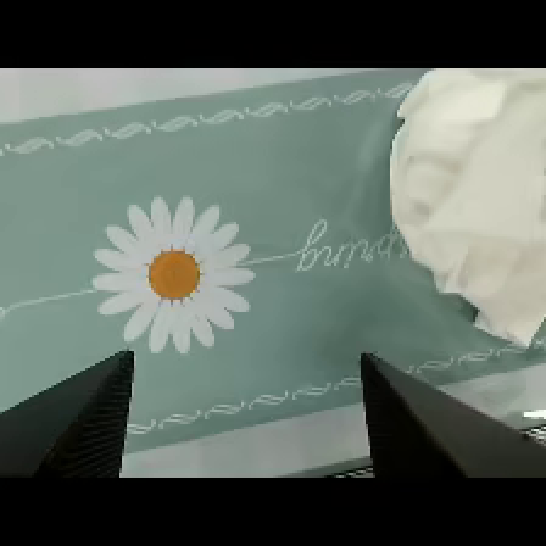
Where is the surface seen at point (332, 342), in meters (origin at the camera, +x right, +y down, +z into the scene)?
(0.062, 0.048, 0.466)

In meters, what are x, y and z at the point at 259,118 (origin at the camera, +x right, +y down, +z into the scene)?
(0.004, -0.125, 0.446)

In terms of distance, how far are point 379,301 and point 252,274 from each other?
4.15 inches

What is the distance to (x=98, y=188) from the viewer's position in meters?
0.43

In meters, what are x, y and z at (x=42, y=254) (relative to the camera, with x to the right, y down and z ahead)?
(-0.154, -0.020, 0.425)

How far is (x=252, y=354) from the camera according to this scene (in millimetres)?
456

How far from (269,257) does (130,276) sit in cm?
10.6

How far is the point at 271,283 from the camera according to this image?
1.491ft

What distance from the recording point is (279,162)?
450mm

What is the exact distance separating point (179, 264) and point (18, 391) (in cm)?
15.0

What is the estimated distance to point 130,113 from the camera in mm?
430

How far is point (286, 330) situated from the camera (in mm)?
459

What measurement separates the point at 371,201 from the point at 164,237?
0.17 metres

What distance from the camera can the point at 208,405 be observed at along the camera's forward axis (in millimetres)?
453

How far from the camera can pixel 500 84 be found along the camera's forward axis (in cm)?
45.2

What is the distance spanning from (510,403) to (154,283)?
314 millimetres

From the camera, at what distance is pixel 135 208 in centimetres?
43.4

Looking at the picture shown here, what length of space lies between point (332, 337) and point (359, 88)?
0.20 metres
